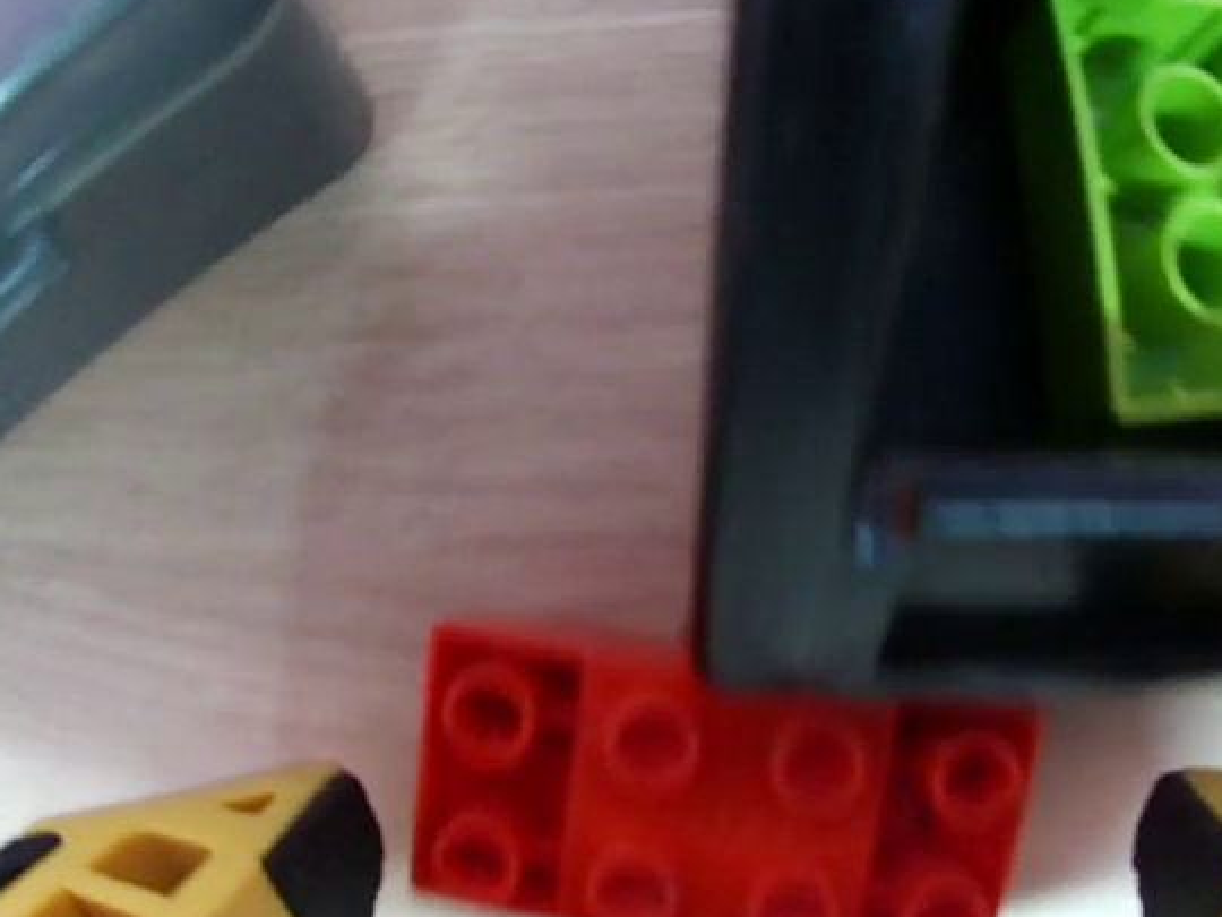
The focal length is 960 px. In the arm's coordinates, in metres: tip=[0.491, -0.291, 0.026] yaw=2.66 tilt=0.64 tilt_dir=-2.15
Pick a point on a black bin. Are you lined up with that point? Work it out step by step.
Black bin: at (820, 223)
Going straight down, the gripper lands at: (771, 831)
Error right in the image ≈ -0.003 m
Error up in the image ≈ 0.048 m
Image right, in the arm's axes = (cos(yaw), sin(yaw)) = (cos(2.66), sin(2.66)) = (-0.886, 0.463)
Image up, in the arm's axes = (-sin(yaw), cos(yaw)) = (-0.463, -0.886)
Move = error right × image right + error up × image up = -0.003 × (-0.886, 0.463) + 0.048 × (-0.463, -0.886) = (-0.020, -0.044) m
New position = tip + move = (0.491, -0.291) + (-0.020, -0.044) = (0.471, -0.335) m
Distance to move = √((-0.020)² + (-0.044)²) = 0.048 m
Lined up (within 0.02 m)? 0.048 ≥ 0.02, so no
